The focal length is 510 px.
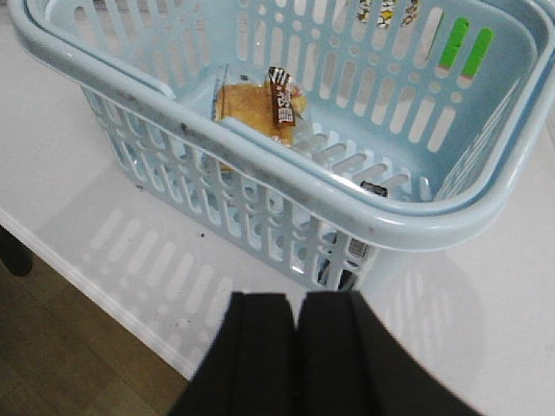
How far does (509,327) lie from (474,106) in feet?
0.577

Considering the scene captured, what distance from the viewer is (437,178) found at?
1.512ft

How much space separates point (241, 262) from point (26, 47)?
0.717 feet

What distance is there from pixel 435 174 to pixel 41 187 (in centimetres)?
35.0

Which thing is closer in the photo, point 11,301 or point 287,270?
point 287,270

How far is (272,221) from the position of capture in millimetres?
341

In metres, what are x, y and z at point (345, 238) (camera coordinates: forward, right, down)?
(0.298, 0.040, 0.018)

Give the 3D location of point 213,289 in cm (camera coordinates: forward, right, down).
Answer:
(41.1, -5.1, 6.4)

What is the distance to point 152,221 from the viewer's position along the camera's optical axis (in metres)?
0.442

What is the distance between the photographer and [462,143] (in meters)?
0.420

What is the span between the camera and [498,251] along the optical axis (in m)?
0.445

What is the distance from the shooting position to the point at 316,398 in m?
0.080

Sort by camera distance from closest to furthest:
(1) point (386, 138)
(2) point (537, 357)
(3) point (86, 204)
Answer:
(2) point (537, 357)
(3) point (86, 204)
(1) point (386, 138)

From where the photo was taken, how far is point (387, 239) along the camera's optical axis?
0.240 m

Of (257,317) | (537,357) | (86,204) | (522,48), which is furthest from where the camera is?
(86,204)

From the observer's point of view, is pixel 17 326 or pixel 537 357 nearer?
pixel 537 357

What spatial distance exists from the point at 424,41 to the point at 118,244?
295 mm

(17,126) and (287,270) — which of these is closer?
(287,270)

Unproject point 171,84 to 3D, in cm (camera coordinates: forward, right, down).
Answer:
(47.4, -9.8, -11.4)

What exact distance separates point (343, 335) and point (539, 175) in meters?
0.466

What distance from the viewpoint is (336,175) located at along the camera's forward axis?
245 mm

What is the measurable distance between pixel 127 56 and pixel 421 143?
26.1 centimetres

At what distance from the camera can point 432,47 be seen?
1.280 feet
